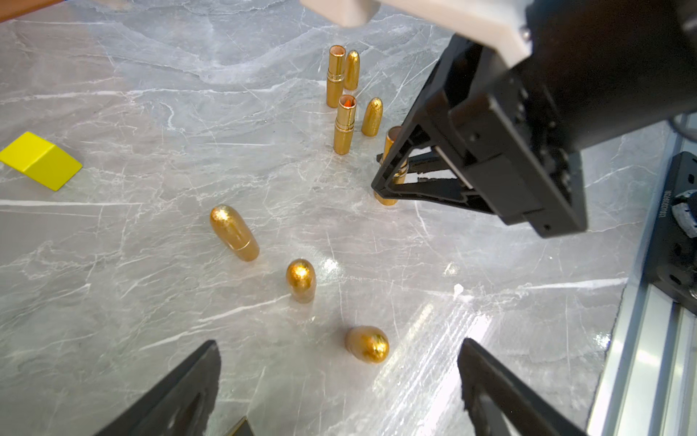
Checking pixel (287, 223) against pixel (550, 42), the one with less depth is pixel (550, 42).
Pixel (596, 336) is at a depth of 8 in.
The camera sees pixel (257, 253) at a depth of 8 in.
Pixel (622, 309) lies at roughly 9 in from the camera.
The vector from pixel (622, 309) to pixel (267, 226) has a length of 13 in.
The z-distance from the camera to pixel (449, 406) is 7 in.
